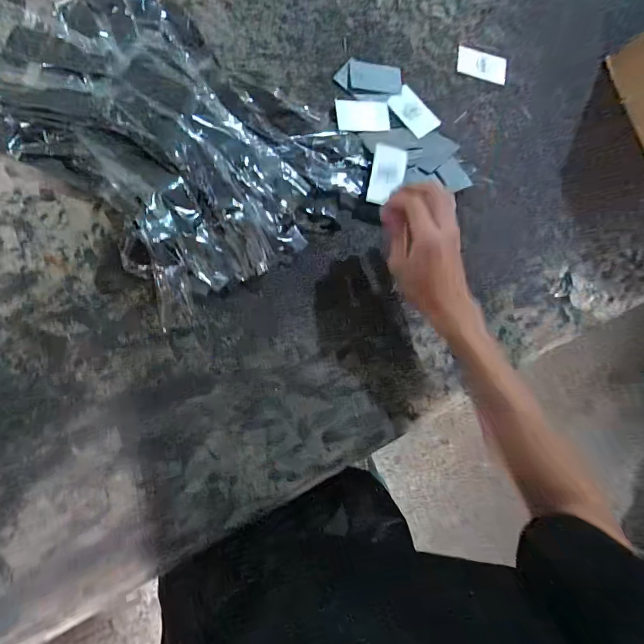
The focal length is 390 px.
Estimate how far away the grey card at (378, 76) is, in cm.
51.1
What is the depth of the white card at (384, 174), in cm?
47.5
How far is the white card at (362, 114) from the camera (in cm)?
49.9
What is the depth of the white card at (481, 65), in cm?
54.2
